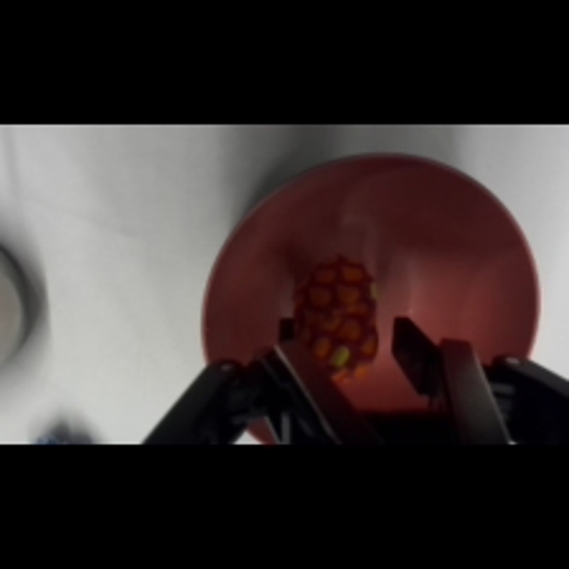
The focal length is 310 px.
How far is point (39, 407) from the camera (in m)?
0.230
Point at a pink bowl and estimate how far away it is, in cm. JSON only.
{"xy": [483, 255], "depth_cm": 17.6}
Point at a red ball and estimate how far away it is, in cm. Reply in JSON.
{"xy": [339, 318], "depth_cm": 12.8}
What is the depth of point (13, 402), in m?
0.228
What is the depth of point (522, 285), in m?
0.166
